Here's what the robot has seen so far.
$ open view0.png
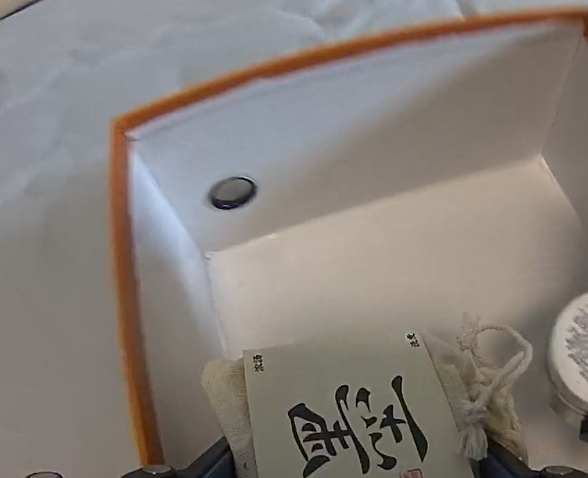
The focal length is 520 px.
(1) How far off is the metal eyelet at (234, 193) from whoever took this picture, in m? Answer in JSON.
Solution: {"estimate_m": 0.254}
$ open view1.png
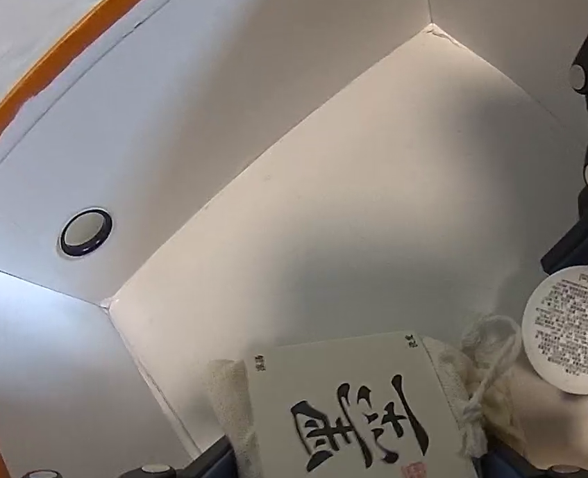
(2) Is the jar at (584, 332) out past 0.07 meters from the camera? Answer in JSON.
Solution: {"estimate": true}
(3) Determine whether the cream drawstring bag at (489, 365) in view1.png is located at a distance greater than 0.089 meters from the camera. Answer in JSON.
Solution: {"estimate": true}
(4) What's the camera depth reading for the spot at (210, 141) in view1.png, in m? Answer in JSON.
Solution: {"estimate_m": 0.207}
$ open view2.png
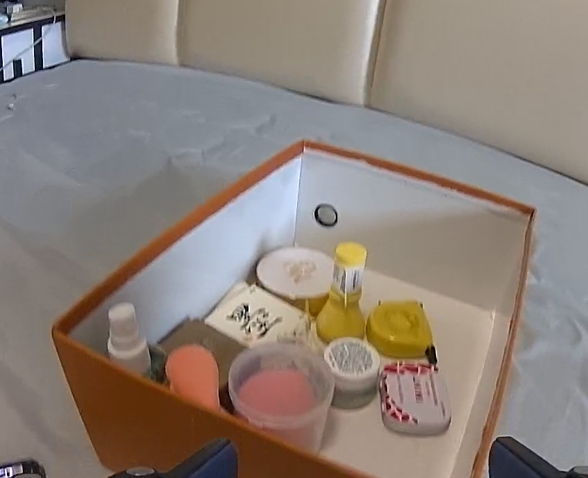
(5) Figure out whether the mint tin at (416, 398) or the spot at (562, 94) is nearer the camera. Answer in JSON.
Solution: {"estimate": "mint tin at (416, 398)"}
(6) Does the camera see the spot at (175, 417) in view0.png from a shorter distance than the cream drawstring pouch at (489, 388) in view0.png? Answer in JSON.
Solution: {"estimate": false}
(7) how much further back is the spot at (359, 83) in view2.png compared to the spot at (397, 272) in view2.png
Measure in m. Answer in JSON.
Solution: {"estimate_m": 0.413}
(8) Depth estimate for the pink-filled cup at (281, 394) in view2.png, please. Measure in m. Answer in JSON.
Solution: {"estimate_m": 0.312}
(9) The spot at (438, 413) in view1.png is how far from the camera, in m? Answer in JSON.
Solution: {"estimate_m": 0.126}
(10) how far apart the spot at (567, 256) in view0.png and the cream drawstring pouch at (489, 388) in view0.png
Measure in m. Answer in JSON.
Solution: {"estimate_m": 0.154}
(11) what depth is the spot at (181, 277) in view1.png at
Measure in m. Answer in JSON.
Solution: {"estimate_m": 0.224}
